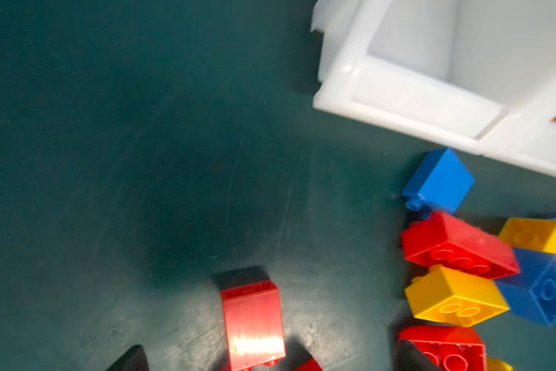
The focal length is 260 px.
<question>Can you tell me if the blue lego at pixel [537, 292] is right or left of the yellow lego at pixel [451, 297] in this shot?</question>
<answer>Right.</answer>
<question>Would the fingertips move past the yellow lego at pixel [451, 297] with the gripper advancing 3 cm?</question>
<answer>No.</answer>
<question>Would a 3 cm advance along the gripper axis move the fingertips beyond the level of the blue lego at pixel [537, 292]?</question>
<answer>No.</answer>
